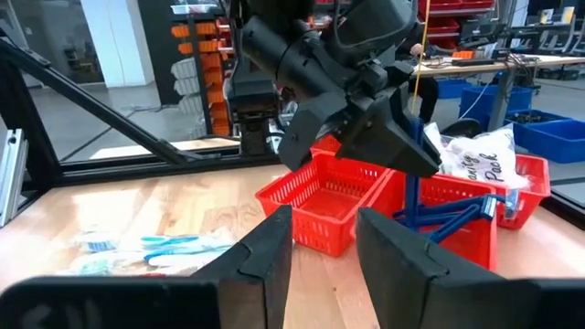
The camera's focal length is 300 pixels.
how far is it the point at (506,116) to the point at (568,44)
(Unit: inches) 88.0
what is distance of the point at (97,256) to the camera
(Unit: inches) 13.2
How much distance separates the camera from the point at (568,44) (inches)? 152.2
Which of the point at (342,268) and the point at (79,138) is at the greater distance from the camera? point at (79,138)
